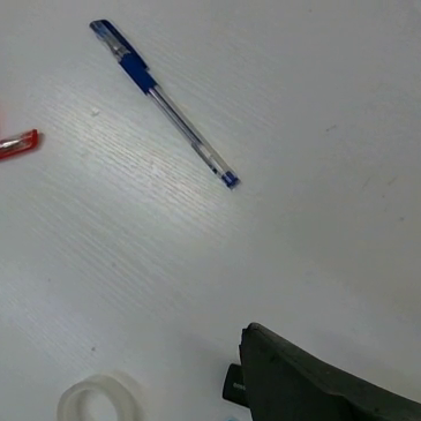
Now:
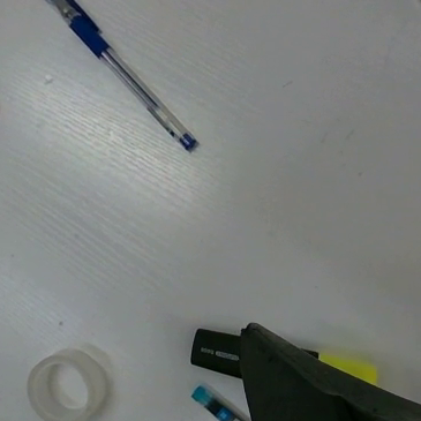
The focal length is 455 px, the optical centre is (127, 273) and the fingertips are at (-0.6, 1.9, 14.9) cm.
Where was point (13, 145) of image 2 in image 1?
[56, 173]
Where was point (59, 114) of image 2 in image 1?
[103, 146]
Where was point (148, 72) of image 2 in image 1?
[193, 110]
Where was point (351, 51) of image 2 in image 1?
[396, 99]
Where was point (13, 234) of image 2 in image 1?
[51, 259]
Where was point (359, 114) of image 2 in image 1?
[402, 161]
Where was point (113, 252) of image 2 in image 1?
[149, 282]
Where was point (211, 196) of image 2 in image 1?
[249, 233]
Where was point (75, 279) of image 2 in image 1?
[110, 307]
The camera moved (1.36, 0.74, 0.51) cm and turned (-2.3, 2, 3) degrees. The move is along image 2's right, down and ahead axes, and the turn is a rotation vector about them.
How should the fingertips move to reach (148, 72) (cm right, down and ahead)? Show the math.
In image 1: (193, 110)
Lens distortion: small
With the camera's turn undone = (193, 110) rotated by (2.3, -2, -3) degrees = (169, 87)
Shift in x = 169 - 148 = 21 px
Pixels from centre = 169 - 127 = 42 px
Depth = (focal length · move right - pixels from centre · move ahead) / shift = (455 · 1.36 - 42 · 0.51) / 21 = (618.8 - 21.42) / 21 = 597.38 / 21 = 28.4 cm
Right of the camera = (x - centre x) · depth / focal length = (148 - 127) · 28.4 / 455 = 1.3 cm
Down from the camera = (y - centre y) · depth / focal length = (72 - 273) · 28.4 / 455 = -12.5 cm
From the fingertips = (right, down, depth) - fingertips = (1.3, -12.5, 28.4) - (-0.6, 1.9, 14.9) = (1.9, -14.4, 13.5) cm
Between the fingers? no
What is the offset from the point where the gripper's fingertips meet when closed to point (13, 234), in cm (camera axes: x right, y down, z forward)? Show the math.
In image 1: (51, 259)
Lens distortion: small
With the camera's turn undone = (51, 259) rotated by (2.3, -2, -3) degrees = (33, 245)
Shift in x = 33 - 13 = 20 px
Pixels from centre = 33 - 127 = -94 px
Depth = (focal length · move right - pixels from centre · move ahead) / shift = (455 · 1.36 - (-94) · 0.51) / 20 = (618.8 - (-47.94)) / 20 = 666.74 / 20 = 33.3 cm
Right of the camera = (x - centre x) · depth / focal length = (13 - 127) · 33.3 / 455 = -8.3 cm
Down from the camera = (y - centre y) · depth / focal length = (234 - 273) · 33.3 / 455 = -2.9 cm
From the fingertips = (right, down, depth) - fingertips = (-8.3, -2.9, 33.3) - (-0.6, 1.9, 14.9) = (-7.7, -4.8, 18.4) cm
Between the fingers? no
